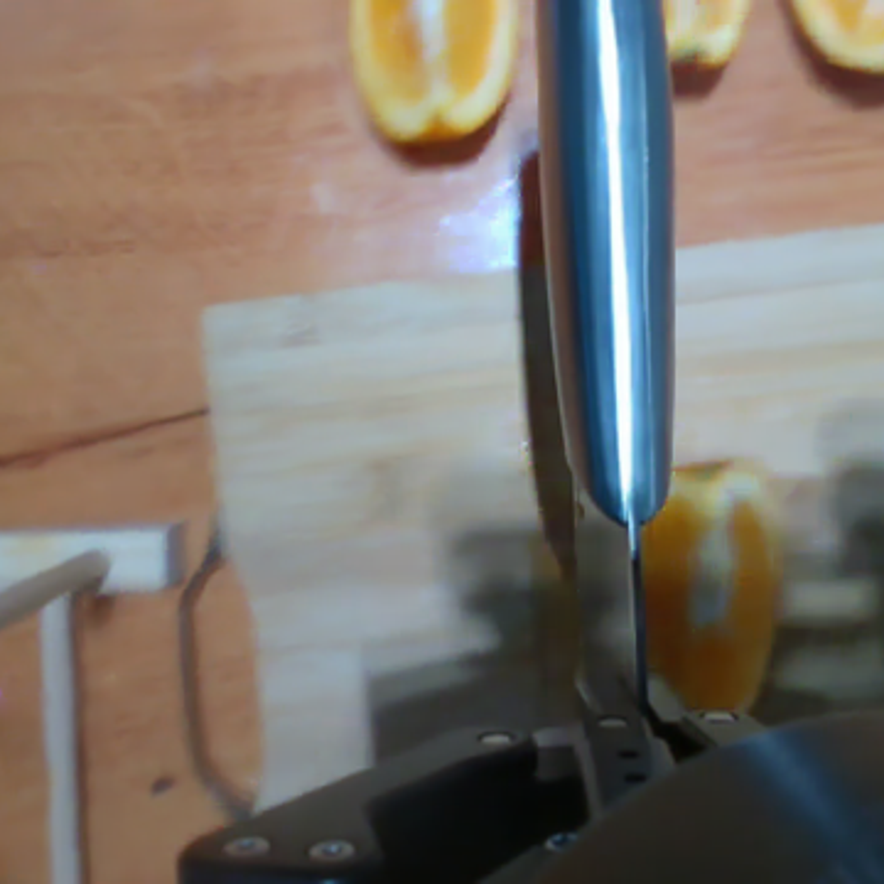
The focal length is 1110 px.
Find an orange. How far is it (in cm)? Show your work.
Position in the image: (433, 47)
Edges: (357, 71), (511, 71)
Size in the image = 511 - 357 = 154 px
True size: about 4.8 cm
Distance = focal length * true size / size in the image = 1110 * 4.8 / 154 = 34.6 cm
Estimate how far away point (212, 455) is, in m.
0.369
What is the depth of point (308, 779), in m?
0.356
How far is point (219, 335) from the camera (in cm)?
35.2
